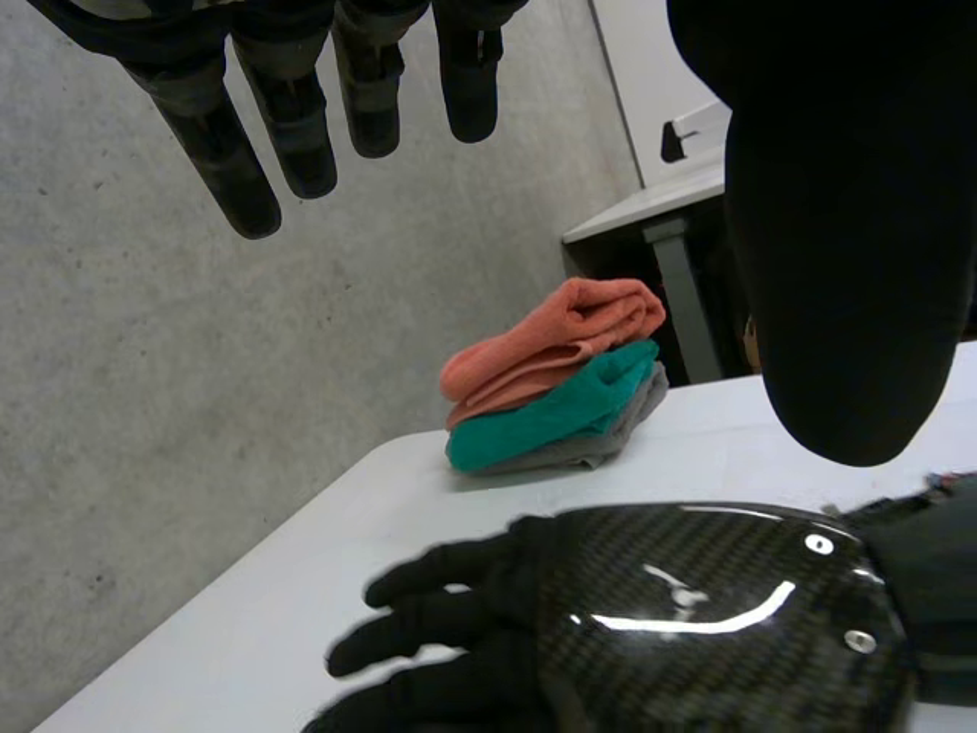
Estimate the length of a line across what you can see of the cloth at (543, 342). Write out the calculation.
Real size: about 24.4 cm
Opposite edges: (444, 396), (646, 288)
Size in the image = sqrt((646 - 444)^2 + (396 - 288)^2) = 229 px
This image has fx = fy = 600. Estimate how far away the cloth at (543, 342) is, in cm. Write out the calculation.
Depth = focal length * real size / size in the image = 600 * 24.4 / 229 = 63.9 cm
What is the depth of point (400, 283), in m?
1.064
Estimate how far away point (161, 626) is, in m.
0.610
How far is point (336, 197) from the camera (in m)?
0.959
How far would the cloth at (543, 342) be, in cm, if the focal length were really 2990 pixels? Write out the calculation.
Depth = focal length * real size / size in the image = 2990 * 24.4 / 229 = 318.6 cm
